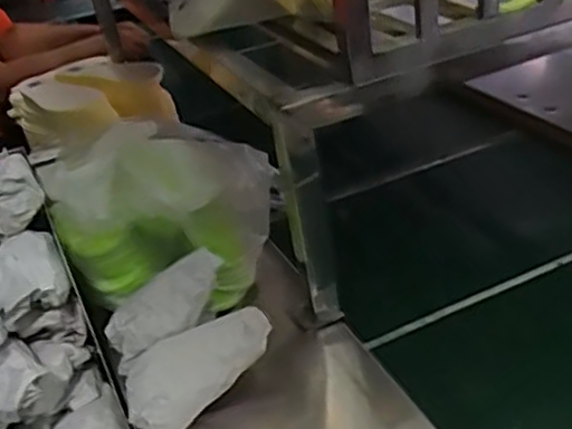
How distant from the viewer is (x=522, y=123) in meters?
1.107

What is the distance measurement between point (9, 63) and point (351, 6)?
1332mm

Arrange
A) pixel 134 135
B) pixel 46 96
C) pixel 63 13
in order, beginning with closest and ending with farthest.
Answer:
pixel 134 135, pixel 46 96, pixel 63 13

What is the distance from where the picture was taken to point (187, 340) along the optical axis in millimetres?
698

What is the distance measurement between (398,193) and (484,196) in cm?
14.8

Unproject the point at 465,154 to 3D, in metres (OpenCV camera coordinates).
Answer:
(0.281, -0.094, 1.120)

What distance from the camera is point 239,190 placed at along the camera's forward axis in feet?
2.732

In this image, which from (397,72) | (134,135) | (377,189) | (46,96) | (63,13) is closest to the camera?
(397,72)

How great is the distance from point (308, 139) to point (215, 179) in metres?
0.157

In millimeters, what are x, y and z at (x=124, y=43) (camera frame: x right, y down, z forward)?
(-347, -369, 1567)

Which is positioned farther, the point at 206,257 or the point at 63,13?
the point at 63,13

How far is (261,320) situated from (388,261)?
20.87 inches

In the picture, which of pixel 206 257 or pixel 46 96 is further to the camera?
pixel 46 96

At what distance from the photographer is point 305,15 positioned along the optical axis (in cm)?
79.2

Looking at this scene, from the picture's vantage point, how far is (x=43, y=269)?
703 mm

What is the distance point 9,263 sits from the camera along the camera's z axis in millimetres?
720

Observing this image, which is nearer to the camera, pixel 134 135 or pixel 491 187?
pixel 134 135

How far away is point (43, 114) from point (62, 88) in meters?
0.107

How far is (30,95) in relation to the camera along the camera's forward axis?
1269mm

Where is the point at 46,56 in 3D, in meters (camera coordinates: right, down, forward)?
(-0.564, -0.372, 1.723)

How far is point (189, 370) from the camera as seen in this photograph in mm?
666

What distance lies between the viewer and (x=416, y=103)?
102.8cm

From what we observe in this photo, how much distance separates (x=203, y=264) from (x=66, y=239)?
0.168 metres
